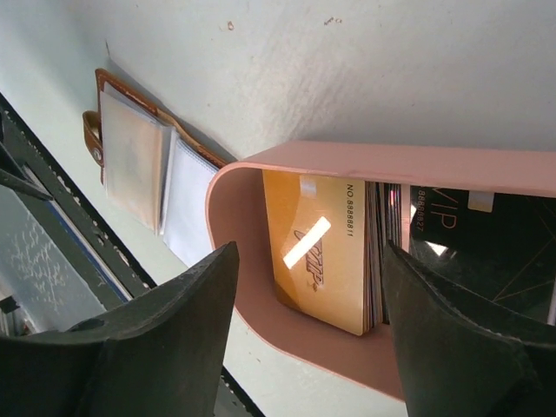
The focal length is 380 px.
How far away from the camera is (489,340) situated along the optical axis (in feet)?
0.19

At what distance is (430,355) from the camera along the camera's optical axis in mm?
88

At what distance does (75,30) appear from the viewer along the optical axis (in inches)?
10.81

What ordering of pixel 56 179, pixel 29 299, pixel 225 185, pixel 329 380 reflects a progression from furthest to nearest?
pixel 29 299, pixel 56 179, pixel 329 380, pixel 225 185

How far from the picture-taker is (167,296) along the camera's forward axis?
93 millimetres

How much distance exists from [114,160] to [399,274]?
236mm

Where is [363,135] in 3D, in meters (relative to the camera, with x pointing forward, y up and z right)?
(0.162, 0.032, 0.038)

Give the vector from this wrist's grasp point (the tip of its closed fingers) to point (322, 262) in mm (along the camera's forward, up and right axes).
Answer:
(29, -9, 9)

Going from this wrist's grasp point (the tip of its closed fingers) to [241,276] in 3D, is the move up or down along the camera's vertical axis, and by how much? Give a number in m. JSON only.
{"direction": "down", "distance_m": 0.020}

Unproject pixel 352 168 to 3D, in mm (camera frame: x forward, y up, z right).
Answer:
(126, 13, 26)

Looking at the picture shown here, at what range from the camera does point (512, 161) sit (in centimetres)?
11.4

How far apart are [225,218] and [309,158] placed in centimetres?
6.2

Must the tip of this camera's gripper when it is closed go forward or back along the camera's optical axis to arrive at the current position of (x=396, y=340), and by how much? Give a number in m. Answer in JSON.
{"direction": "back", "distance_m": 0.026}

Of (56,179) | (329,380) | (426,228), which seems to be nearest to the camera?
(426,228)

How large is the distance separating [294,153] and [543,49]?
95 mm

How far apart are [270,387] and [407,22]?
0.901 feet

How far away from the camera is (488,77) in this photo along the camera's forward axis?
123mm

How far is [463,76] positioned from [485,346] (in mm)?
103

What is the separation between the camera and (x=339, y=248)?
16.8cm

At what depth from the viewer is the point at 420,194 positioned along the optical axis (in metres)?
0.14

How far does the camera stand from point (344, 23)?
0.488 feet

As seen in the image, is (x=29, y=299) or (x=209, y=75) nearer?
(x=209, y=75)

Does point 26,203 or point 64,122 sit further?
point 26,203

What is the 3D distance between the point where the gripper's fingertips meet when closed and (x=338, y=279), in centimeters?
3.5

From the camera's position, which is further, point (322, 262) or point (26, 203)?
point (26, 203)

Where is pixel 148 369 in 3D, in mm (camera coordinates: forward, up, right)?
(71, -30, -24)

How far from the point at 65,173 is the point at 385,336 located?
13.74 inches
